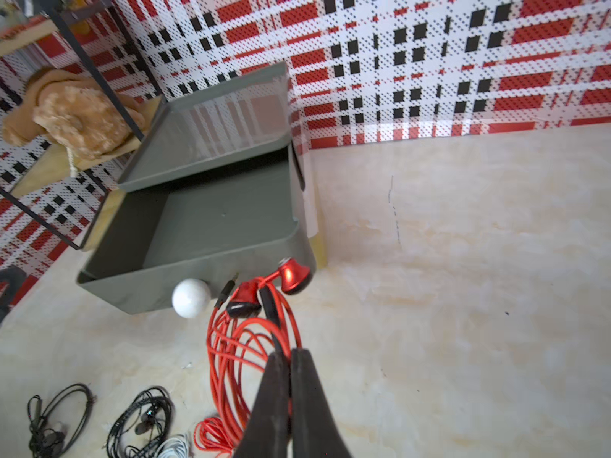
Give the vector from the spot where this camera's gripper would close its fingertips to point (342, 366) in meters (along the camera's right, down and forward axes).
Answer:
(0.049, 0.104, 0.217)

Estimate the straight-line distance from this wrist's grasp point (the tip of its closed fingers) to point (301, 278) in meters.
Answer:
0.035

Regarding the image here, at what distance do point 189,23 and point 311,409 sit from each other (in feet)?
2.079

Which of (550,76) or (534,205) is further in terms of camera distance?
(550,76)

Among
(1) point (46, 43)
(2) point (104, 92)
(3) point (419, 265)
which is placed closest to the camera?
(3) point (419, 265)

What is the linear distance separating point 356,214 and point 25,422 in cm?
58.6

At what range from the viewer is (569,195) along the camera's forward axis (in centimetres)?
38.6

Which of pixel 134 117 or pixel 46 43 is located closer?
pixel 134 117

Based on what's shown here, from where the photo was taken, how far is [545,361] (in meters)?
0.279

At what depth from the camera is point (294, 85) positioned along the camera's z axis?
1.784ft

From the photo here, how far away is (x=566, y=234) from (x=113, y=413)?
2.092 feet

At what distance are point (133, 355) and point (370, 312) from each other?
0.361 metres

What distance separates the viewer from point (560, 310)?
303mm

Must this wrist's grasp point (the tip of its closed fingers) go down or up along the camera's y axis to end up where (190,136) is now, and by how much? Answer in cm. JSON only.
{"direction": "up", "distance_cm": 15.7}

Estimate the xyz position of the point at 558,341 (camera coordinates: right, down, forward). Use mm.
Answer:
(259, 108, 287)

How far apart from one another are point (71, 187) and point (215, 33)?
0.567m

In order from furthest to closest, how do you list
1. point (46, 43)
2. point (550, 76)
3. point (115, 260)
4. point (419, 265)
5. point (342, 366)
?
point (46, 43), point (550, 76), point (419, 265), point (342, 366), point (115, 260)

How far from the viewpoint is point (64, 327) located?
17.52 inches

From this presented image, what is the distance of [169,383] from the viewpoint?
13.51 inches

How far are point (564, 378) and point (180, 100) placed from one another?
56.4 cm

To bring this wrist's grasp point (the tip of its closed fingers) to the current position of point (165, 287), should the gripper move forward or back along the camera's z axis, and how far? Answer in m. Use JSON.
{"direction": "forward", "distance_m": 0.113}

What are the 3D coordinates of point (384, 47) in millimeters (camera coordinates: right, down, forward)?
(139, -302, 466)

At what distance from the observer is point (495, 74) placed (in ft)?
1.519

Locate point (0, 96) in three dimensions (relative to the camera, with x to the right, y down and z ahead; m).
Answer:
(-0.692, -0.280, 0.525)

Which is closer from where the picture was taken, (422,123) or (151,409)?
(151,409)

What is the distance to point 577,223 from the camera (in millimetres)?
359

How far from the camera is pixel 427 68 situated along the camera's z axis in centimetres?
47.9
